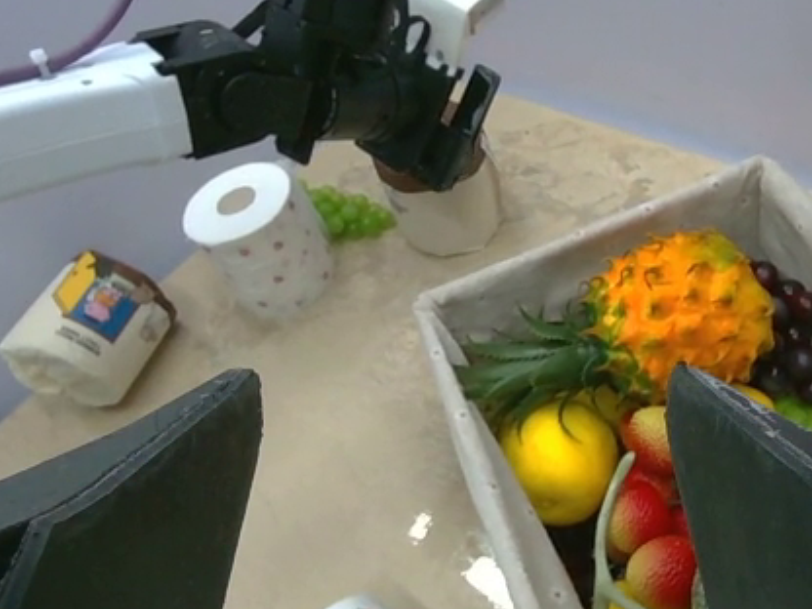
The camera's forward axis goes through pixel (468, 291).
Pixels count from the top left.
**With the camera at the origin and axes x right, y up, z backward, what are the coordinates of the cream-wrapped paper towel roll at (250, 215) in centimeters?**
[-19.7, 6.8, -69.7]

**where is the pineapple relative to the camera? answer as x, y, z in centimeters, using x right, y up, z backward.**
[11.6, -0.5, -42.0]

